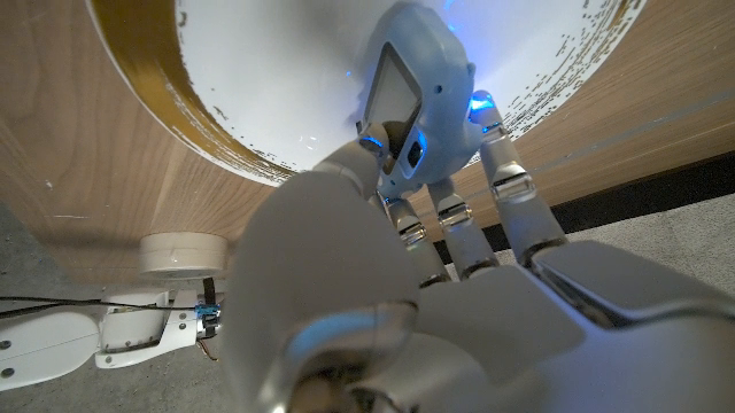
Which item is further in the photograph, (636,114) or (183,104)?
(636,114)

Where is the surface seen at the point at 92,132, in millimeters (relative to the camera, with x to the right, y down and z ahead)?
(-183, -53, 168)

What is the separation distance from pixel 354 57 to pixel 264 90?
0.057 metres

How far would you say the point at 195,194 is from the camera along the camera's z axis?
0.269 meters

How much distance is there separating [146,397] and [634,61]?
1016 millimetres

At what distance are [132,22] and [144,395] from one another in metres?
0.857

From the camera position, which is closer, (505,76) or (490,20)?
(490,20)

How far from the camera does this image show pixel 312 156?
8.72 inches

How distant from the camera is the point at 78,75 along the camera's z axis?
0.131 metres

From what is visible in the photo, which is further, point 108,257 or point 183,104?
point 108,257

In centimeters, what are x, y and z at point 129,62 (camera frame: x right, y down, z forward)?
(-11.7, -7.0, 12.4)

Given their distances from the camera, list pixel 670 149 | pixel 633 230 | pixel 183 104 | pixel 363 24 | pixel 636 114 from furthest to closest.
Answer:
pixel 633 230 → pixel 670 149 → pixel 636 114 → pixel 183 104 → pixel 363 24

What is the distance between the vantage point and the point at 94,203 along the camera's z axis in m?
0.256

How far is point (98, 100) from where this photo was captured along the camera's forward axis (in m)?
0.147

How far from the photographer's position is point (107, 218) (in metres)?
0.293

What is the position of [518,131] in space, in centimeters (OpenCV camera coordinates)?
(12.1, -6.5, 20.6)

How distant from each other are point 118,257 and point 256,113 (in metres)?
0.469

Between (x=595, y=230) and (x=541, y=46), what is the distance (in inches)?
16.71

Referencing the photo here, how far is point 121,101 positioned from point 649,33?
31.6cm

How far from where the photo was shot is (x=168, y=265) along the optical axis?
1.162 feet

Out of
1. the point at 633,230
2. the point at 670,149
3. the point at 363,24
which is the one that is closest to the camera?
the point at 363,24

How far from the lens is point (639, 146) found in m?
0.299

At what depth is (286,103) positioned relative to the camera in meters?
0.165
